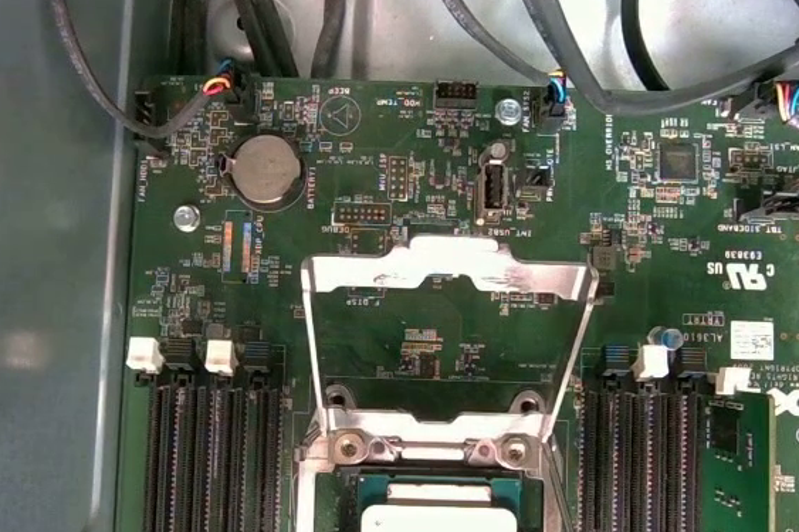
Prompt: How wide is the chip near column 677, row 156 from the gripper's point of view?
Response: 1.1 centimeters

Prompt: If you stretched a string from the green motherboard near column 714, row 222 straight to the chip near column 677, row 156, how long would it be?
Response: 2.3 centimeters

